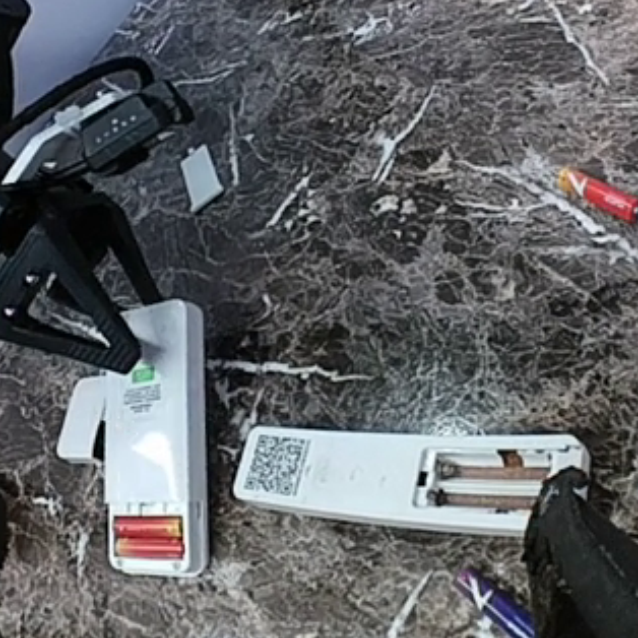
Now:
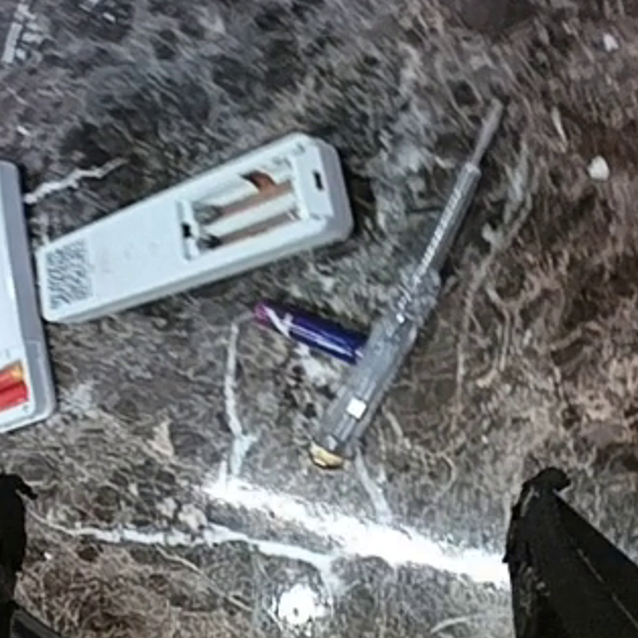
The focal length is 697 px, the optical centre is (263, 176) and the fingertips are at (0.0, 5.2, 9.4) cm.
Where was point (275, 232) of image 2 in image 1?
[508, 514]
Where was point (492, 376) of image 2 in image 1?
out of view
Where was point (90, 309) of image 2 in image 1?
[285, 505]
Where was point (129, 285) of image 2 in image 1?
[340, 503]
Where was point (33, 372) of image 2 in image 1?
[192, 534]
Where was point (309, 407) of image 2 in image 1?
out of view
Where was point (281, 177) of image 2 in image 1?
[533, 464]
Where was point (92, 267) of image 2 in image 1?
[306, 469]
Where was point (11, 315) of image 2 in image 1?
[178, 470]
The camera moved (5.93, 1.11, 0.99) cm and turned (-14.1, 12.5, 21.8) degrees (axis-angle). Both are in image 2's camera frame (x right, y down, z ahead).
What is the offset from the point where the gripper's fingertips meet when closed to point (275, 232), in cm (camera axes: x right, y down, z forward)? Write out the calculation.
In image 1: (508, 514)
Lens distortion: too large to triangulate
Depth ≈ 23.2 cm
Right of the camera = (x − centre x) × depth / focal length = (275 − 263) × 23.2 / 697 = 0.4 cm
Down from the camera = (y − centre y) × depth / focal length = (232 − 176) × 23.2 / 697 = 1.9 cm
From the fingertips = (right, down, depth) − fingertips = (0.4, 1.9, 23.2) − (0.0, 5.2, 9.4) = (0.4, -3.3, 13.8) cm
Would closing now pinch that exact spot? no
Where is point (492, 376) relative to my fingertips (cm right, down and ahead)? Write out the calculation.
In image 1: out of view, so can't triangulate
Depth ≈ 20.2 cm
Right of the camera ≈ 7.1 cm
Down from the camera ≈ 6.2 cm
From the fingertips = (right, down, depth) − fingertips = (7.1, 6.2, 20.2) − (0.0, 5.2, 9.4) = (7.1, 1.0, 10.8) cm
Would closing now pinch that exact spot? no
